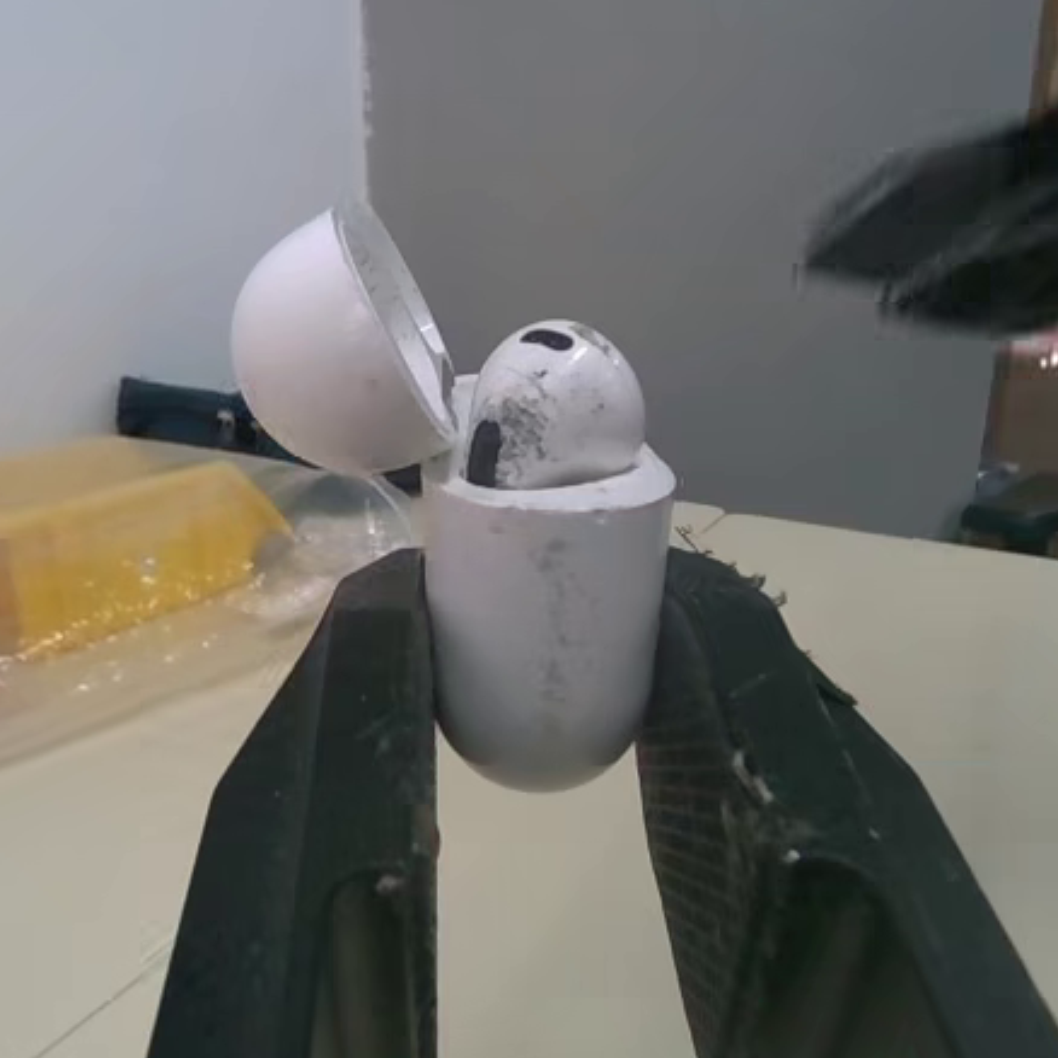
Question: Let's figure out how wide the earbud at (559,421) is. In meters, please.
Answer: 0.014 m.

Question: In three-dimensional space, how far apart are the lid at (344,373) and the earbud at (559,421), in meters?
Answer: 0.018 m.

